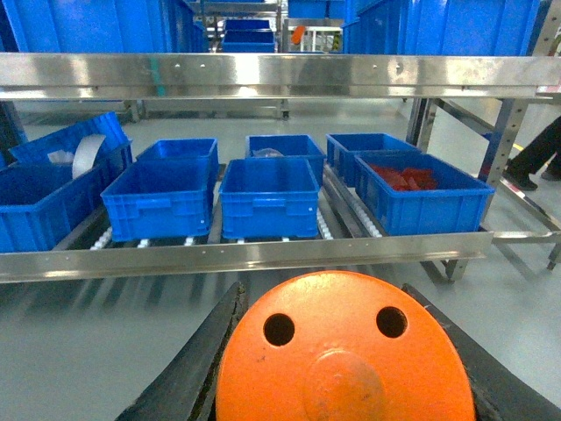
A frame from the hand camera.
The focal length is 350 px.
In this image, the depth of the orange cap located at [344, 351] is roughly 6 cm.
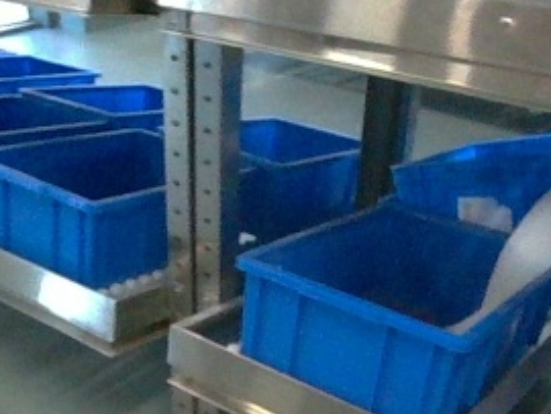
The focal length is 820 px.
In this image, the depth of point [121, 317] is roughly 133 cm.
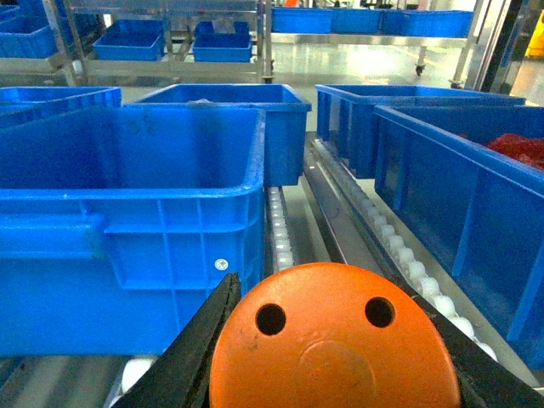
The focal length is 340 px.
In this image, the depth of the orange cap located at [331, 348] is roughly 6 cm.
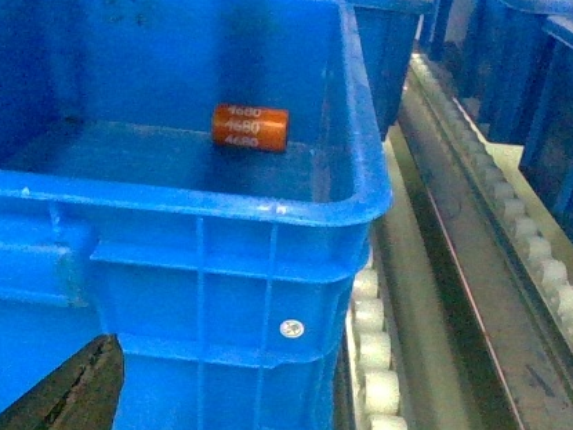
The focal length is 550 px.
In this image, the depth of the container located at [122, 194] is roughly 19 cm.
